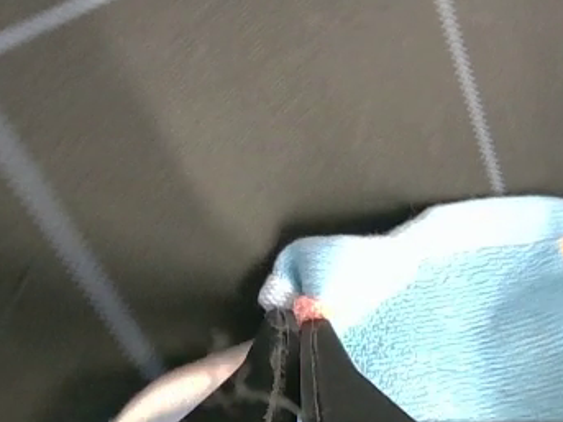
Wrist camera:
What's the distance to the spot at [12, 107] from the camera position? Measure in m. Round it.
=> Maybe 0.12 metres.
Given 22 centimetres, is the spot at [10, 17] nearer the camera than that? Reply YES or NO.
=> YES.
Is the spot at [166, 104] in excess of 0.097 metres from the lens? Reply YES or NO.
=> YES.
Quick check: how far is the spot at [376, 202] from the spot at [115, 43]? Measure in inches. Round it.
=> I get 3 inches.
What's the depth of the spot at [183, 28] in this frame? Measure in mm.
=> About 133 millimetres.
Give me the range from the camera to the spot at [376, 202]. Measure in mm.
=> Roughly 162 millimetres.
